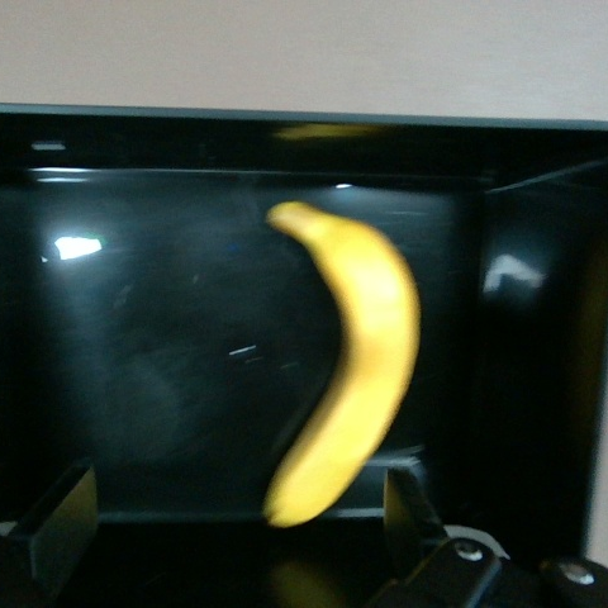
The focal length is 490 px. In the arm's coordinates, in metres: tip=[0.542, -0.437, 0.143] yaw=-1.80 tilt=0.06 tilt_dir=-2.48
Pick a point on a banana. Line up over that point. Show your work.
Banana: pixel (361, 367)
Going straight down, the gripper lands at: (244, 381)
Error right in the image ≈ 0.064 m
Error up in the image ≈ 0.017 m
Image right, in the arm's axes = (cos(yaw), sin(yaw)) = (cos(-1.80), sin(-1.80)) = (-0.227, -0.974)
Image up, in the arm's axes = (-sin(yaw), cos(yaw)) = (0.974, -0.227)
Move = error right × image right + error up × image up = 0.064 × (-0.227, -0.974) + 0.017 × (0.974, -0.227) = (0.002, -0.066) m
New position = tip + move = (0.542, -0.437) + (0.002, -0.066) = (0.544, -0.503) m
Distance to move = √(0.002² + (-0.066)²) = 0.066 m
Lined up before the move (within 0.02 m)? 0.066 ≥ 0.02, so no
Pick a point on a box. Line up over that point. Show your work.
Box: pixel (242, 117)
Going straight down, the gripper lands at: (244, 381)
Error right in the image ≈ 0.004 m
Error up in the image ≈ 0.131 m
Image right, in the arm's axes = (cos(yaw), sin(yaw)) = (cos(-1.80), sin(-1.80)) = (-0.227, -0.974)
Image up, in the arm's axes = (-sin(yaw), cos(yaw)) = (0.974, -0.227)
Move = error right × image right + error up × image up = 0.004 × (-0.227, -0.974) + 0.131 × (0.974, -0.227) = (0.127, -0.034) m
New position = tip + move = (0.542, -0.437) + (0.127, -0.034) = (0.669, -0.471) m
Distance to move = √(0.127² + (-0.034)²) = 0.131 m
Lined up before the move (within 0.02 m)? 0.131 ≥ 0.02, so no
